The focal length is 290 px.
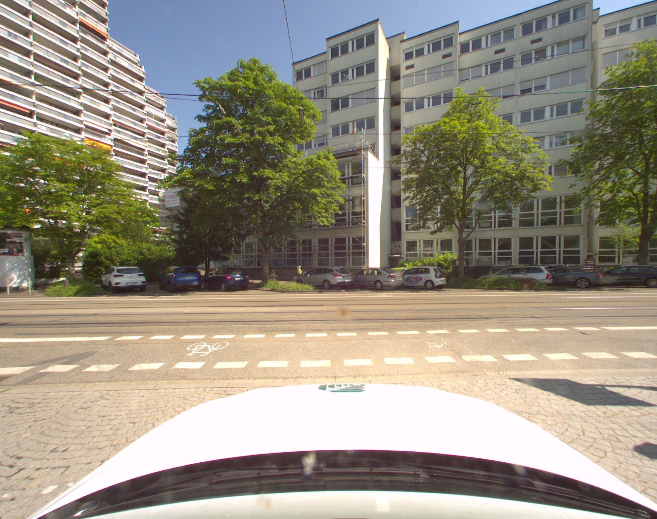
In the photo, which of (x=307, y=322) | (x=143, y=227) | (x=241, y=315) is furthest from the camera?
(x=143, y=227)

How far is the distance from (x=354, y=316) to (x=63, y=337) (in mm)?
7047

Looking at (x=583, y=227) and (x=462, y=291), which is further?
(x=583, y=227)

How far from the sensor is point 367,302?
11.5 m

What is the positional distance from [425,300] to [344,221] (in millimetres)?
17146

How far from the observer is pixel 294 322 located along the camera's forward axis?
788 centimetres

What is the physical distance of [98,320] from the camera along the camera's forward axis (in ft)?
28.1

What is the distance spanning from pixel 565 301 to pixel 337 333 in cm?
1029

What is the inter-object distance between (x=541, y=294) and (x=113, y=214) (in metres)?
27.0

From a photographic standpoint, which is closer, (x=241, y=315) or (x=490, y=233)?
(x=241, y=315)

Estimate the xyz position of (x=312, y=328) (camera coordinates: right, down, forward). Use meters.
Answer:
(-0.39, 1.73, 7.32)

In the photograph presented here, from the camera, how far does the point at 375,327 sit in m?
7.10

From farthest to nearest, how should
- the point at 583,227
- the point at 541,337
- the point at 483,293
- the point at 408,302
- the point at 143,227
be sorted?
the point at 143,227
the point at 583,227
the point at 483,293
the point at 408,302
the point at 541,337

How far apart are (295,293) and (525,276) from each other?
14.8 metres

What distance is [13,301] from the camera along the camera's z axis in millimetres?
14475

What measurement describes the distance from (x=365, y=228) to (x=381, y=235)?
13.1 ft

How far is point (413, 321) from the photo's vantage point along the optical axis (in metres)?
7.71

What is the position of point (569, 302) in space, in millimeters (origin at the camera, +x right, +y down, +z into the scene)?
(9294, 1637, 10743)

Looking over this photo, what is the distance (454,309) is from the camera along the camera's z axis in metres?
9.60

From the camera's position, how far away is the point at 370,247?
2671 cm

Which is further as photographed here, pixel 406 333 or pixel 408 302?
pixel 408 302

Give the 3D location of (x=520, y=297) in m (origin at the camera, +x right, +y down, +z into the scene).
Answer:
(8.72, 1.70, 12.76)

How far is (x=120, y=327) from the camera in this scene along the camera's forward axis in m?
7.73
